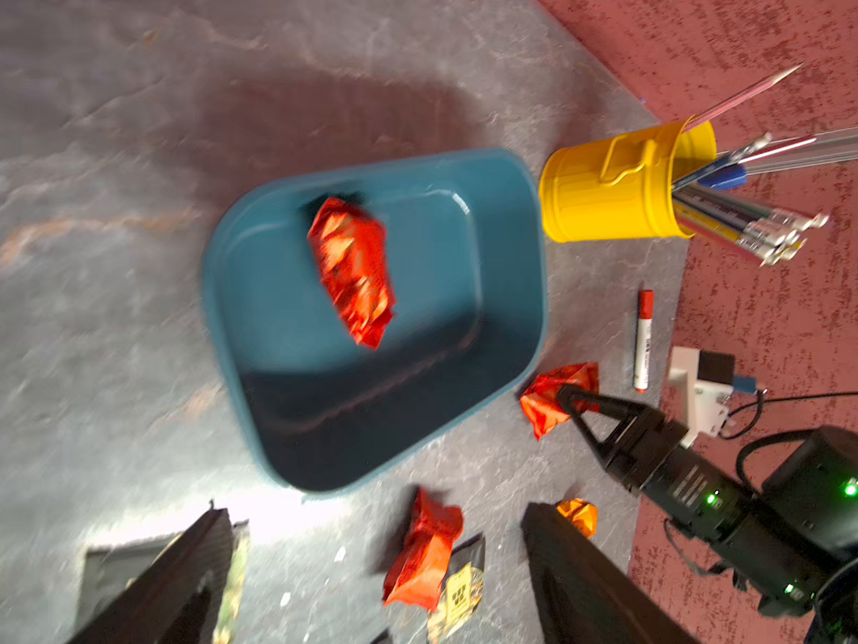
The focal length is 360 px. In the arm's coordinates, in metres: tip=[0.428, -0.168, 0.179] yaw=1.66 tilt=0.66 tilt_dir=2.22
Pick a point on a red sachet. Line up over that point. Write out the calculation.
Red sachet: pixel (345, 235)
Where the gripper would land: (240, 376)
Error right in the image: about 0.055 m
Error up in the image: about 0.080 m
Image right, in the arm's axes = (cos(yaw), sin(yaw)) = (cos(1.66), sin(1.66)) = (-0.089, 0.996)
Image up, in the arm's axes = (-sin(yaw), cos(yaw)) = (-0.996, -0.089)
Move = error right * image right + error up * image up = 0.055 * (-0.089, 0.996) + 0.080 * (-0.996, -0.089) = (-0.085, 0.048) m
Goal = tip + move = (0.428, -0.168) + (-0.085, 0.048) = (0.343, -0.120) m
Distance to move = sqrt((-0.085)^2 + 0.048^2) = 0.098 m
Lined up before the move (within 0.02 m)? 0.098 >= 0.02, so no
